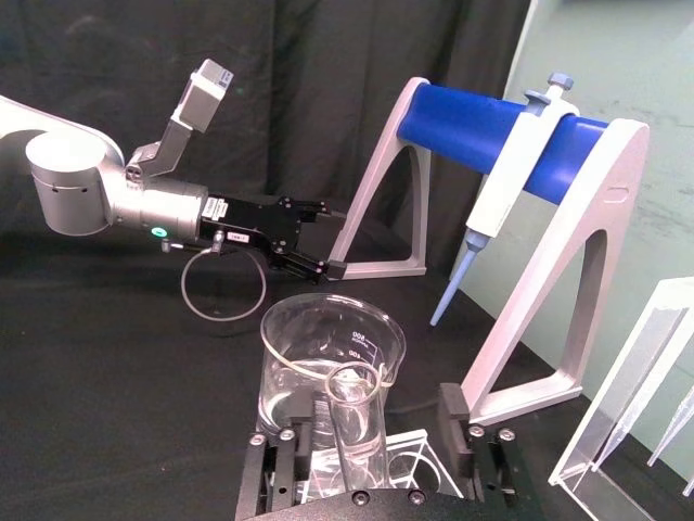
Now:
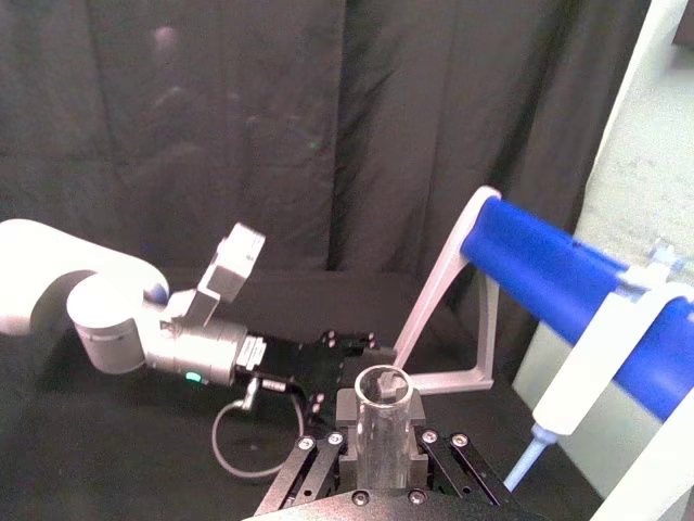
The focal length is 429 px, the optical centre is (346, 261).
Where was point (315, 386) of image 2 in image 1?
[277, 234]
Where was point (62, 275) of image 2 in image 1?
[10, 133]
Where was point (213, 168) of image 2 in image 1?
[147, 84]
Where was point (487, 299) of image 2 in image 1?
[419, 184]
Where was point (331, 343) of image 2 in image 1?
[287, 205]
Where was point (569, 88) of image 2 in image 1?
[482, 20]
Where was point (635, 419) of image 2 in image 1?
[540, 311]
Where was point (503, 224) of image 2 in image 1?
[433, 101]
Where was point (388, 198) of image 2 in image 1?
[323, 122]
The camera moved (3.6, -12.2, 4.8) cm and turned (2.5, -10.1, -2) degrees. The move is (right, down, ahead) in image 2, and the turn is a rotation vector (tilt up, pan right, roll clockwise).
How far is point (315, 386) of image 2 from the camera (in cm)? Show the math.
Match in image 1: (277, 234)
Lens distortion: small
With the camera's turn undone = (277, 234) rotated by (-2.5, 10.1, 2) degrees = (354, 252)
Shift in y = 252 - 386 = -134 px
Pixels from centre = 252 - 261 = -9 px
Depth = (focal length × move down - pixels from centre × move ahead) / shift = (429 × (-12.2) - (-9) × 4.8) / (-134) = (-5233.8 - (-43.2)) / (-134) = -5190.6 / (-134) = 38.7 cm
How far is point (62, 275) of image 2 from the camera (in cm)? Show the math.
Match in image 1: (10, 133)
Lens distortion: small
With the camera's turn undone = (10, 133) rotated by (-2.5, 10.1, 2) degrees = (125, 157)
Shift in y = 157 - 275 = -118 px
Pixels from centre = 157 - 261 = -104 px
Depth = (focal length × move down - pixels from centre × move ahead) / shift = (429 × (-12.2) - (-104) × 4.8) / (-118) = (-5233.8 - (-499.2)) / (-118) = -4734.6 / (-118) = 40.1 cm
